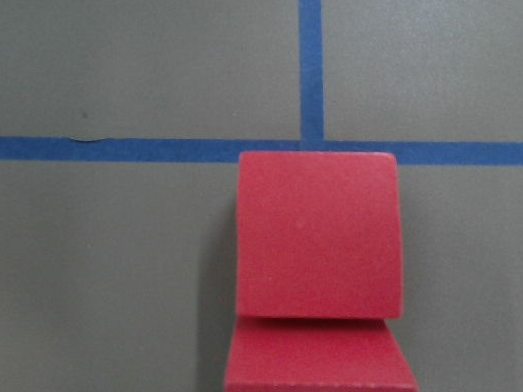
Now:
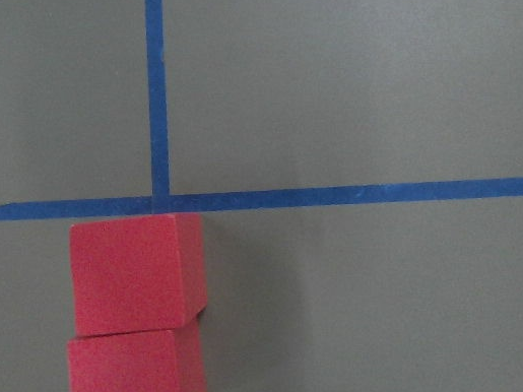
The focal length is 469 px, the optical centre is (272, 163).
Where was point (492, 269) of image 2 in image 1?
out of view
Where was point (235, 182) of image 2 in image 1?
[411, 128]
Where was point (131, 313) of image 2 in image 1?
[323, 283]
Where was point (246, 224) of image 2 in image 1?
[425, 184]
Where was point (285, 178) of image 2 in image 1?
[478, 127]
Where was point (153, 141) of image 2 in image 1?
[304, 70]
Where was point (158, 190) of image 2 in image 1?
[309, 135]
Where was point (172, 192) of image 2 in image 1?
[327, 138]
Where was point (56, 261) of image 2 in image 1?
[165, 219]
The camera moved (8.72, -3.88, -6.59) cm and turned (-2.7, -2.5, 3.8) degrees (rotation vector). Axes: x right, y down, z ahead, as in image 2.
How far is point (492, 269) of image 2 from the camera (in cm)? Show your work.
Match in image 1: out of view, so can't triangulate
Depth ≈ 24.8 cm
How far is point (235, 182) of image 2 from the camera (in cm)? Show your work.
Match in image 1: (411, 128)
Lens distortion: small
Corrected for the turn = (411, 128) rotated by (2.7, 2.5, -3.8) degrees = (431, 95)
Shift in x = 431 − 235 = 196 px
Pixels from centre = 431 − 272 = 159 px
Depth = (focal length × move right − pixels from centre × move ahead) ÷ shift = (469 × 8.72 − 159 × (-6.59)) ÷ 196 = (4089.68 − (-1047.81)) ÷ 196 = 5137.49 ÷ 196 = 26.2 cm
